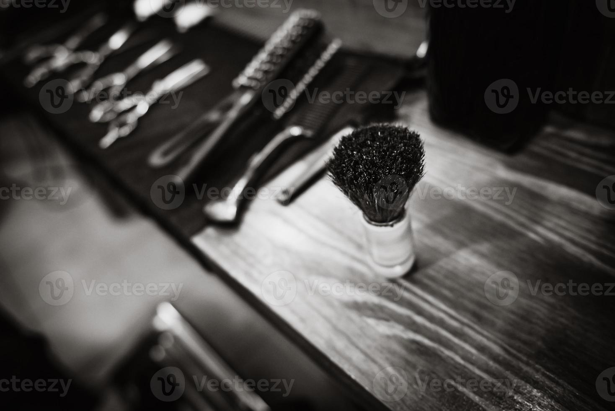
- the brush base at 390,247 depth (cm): 33.8
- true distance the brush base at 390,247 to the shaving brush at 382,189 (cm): 5.2
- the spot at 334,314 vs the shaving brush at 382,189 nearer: shaving brush at 382,189
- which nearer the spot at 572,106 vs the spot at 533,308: spot at 533,308
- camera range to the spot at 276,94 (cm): 49.4
